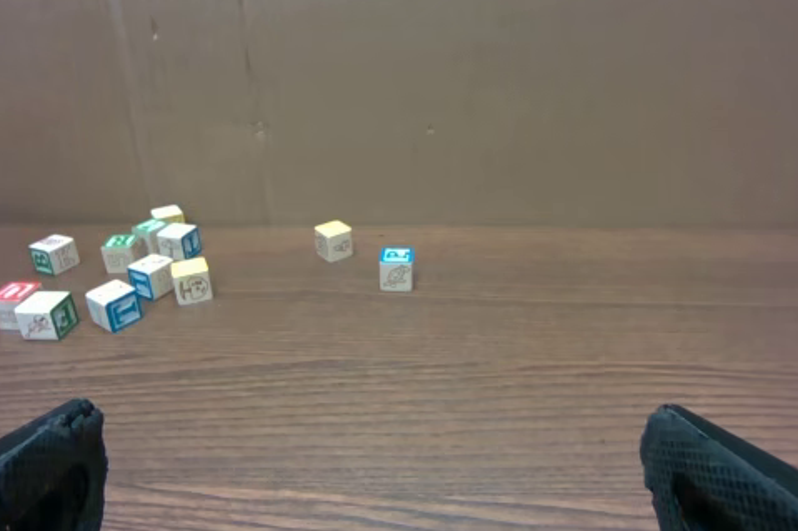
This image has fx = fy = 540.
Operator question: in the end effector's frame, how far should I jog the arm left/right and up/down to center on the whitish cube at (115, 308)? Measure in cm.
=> left: 22.8 centimeters / down: 17.3 centimeters
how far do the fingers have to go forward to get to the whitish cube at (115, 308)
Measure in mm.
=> 308 millimeters
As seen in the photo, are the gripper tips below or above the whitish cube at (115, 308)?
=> below
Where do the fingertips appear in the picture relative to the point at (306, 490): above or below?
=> above
